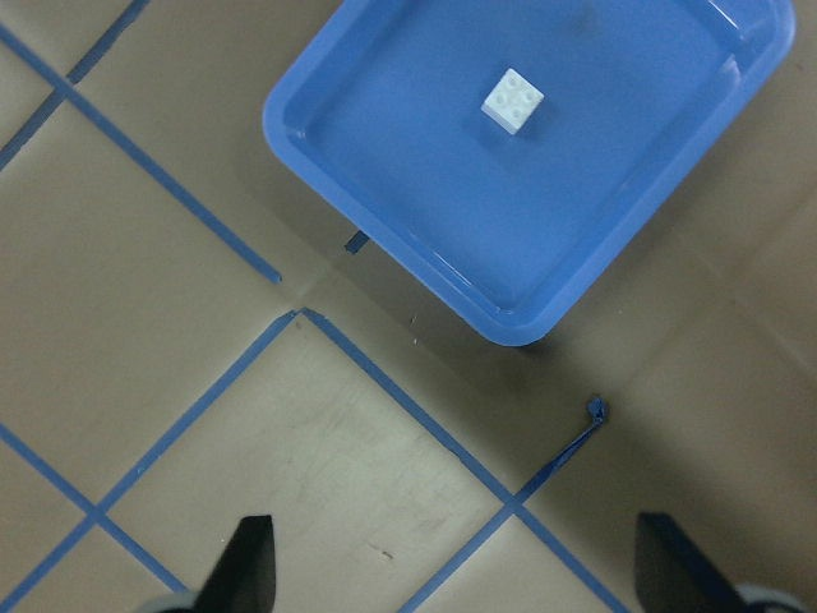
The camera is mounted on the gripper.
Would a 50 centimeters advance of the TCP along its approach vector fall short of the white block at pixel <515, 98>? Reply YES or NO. NO.
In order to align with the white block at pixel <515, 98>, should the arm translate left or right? The answer is right.
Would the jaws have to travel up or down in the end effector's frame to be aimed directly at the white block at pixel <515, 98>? Go up.
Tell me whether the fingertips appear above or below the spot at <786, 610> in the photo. The fingertips appear above the spot at <786, 610> in the photo.
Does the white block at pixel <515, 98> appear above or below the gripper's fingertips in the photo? In the photo, the white block at pixel <515, 98> is above the gripper's fingertips.
